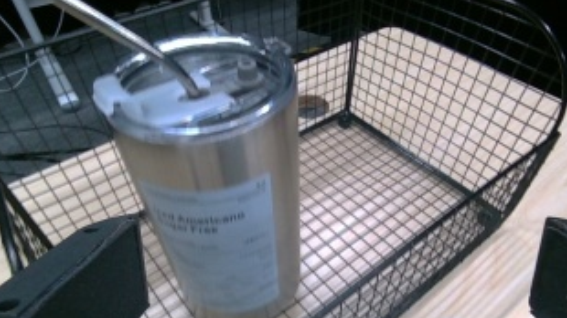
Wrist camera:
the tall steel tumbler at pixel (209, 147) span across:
79 millimeters
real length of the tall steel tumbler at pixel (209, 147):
174 millimeters
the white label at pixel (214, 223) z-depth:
183 millimeters
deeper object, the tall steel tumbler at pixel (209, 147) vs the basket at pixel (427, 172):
The basket
